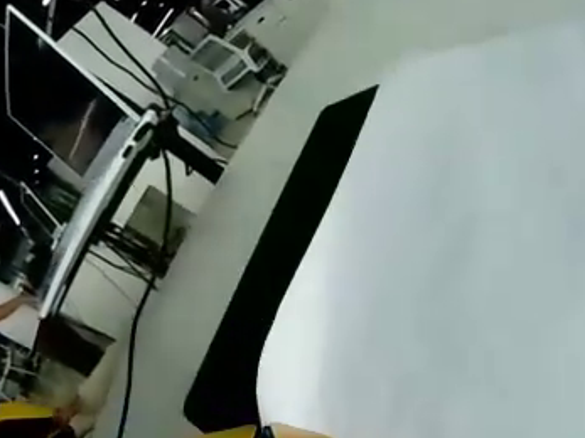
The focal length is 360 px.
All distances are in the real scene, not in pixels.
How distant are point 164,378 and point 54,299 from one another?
140 millimetres

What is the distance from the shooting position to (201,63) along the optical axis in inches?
119.67

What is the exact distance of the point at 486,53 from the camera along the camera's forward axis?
0.729 feet

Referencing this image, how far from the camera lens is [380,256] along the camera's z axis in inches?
7.26

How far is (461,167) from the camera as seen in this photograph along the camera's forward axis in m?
0.179

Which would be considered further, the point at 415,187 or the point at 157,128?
the point at 157,128

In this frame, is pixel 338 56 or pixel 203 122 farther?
pixel 203 122

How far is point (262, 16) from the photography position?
2390 mm

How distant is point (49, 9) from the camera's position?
8.857 feet

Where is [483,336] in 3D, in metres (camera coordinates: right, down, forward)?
(0.075, 0.042, 0.118)

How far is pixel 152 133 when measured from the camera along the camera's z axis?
390 millimetres

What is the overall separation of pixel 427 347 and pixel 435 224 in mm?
64

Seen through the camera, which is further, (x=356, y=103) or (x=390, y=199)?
(x=356, y=103)

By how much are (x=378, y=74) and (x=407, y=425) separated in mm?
317

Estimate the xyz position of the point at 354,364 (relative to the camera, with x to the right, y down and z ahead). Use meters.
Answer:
(0.030, 0.066, 0.154)

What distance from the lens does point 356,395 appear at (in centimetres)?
14.2

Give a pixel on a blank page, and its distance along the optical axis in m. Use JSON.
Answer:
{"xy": [477, 319], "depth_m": 0.124}

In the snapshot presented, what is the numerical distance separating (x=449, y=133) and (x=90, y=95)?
377 millimetres
